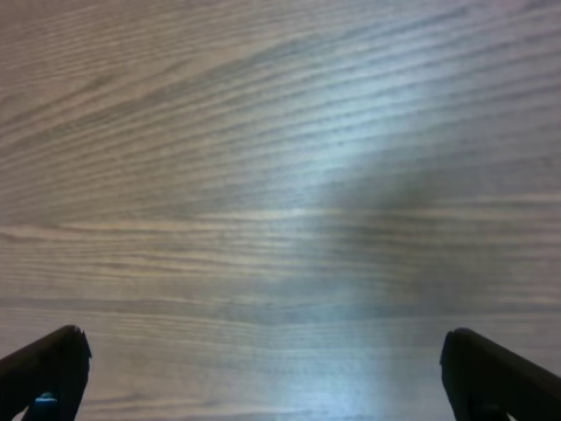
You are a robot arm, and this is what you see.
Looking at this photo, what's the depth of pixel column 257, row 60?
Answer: around 27.3 cm
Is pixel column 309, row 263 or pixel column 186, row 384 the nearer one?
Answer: pixel column 309, row 263
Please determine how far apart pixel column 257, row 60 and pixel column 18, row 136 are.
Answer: around 23.7 cm
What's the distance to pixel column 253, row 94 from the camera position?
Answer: around 27.8 cm
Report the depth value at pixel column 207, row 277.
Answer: around 31.0 cm
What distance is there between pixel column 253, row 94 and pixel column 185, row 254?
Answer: around 14.0 cm
